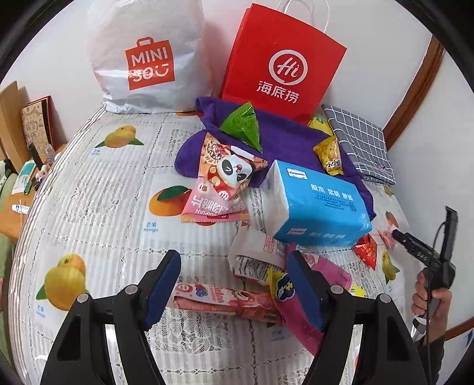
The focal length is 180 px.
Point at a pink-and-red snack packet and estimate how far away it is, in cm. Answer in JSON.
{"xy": [226, 167], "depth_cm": 18.3}
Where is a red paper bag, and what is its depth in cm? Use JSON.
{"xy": [282, 66], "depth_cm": 28.1}
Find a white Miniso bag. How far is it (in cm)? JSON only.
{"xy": [148, 59], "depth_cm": 21.7}
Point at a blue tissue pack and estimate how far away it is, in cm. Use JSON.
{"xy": [310, 207], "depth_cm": 18.3}
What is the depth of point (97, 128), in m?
0.248
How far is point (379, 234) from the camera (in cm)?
29.2
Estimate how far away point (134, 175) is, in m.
0.214
